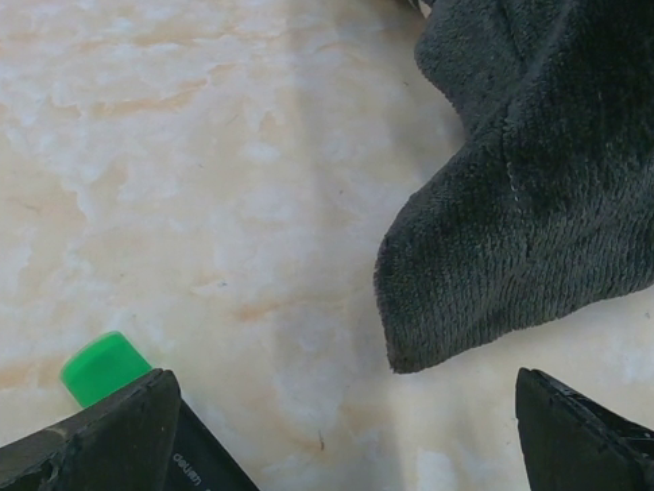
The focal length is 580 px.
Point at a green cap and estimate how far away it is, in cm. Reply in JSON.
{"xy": [107, 364], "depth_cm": 20.1}
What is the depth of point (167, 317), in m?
0.228
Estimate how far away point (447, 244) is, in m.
0.150
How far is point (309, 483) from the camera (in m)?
0.197
